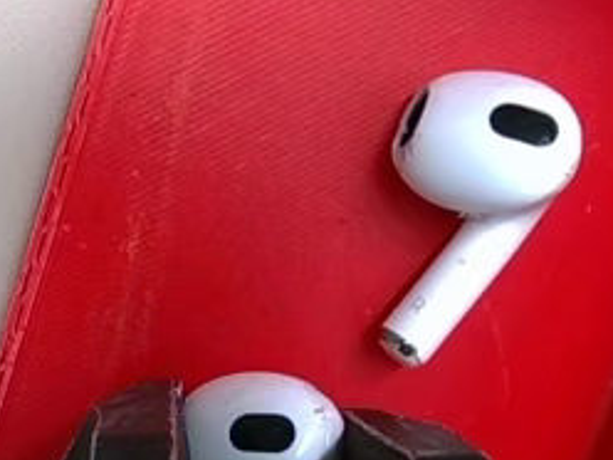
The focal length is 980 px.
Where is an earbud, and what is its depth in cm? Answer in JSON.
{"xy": [488, 142], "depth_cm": 9.4}
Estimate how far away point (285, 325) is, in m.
0.106
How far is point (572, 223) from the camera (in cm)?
11.0
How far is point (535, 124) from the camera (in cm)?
9.4
